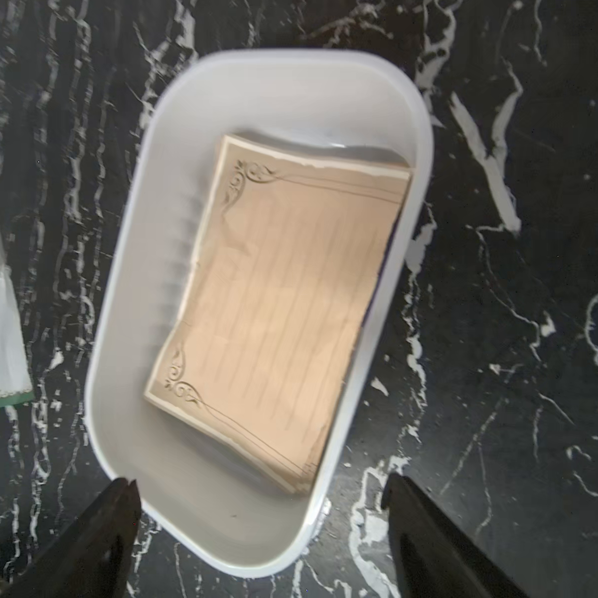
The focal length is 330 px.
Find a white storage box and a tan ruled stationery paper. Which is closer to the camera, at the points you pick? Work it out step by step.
White storage box: pixel (324, 98), depth: about 19.2 cm
Tan ruled stationery paper: pixel (247, 376), depth: about 22.5 cm
Compare the depths: 19.2 < 22.5
Answer: white storage box
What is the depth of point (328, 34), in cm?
22.4
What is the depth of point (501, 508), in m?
0.174
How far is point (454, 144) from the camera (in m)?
0.189
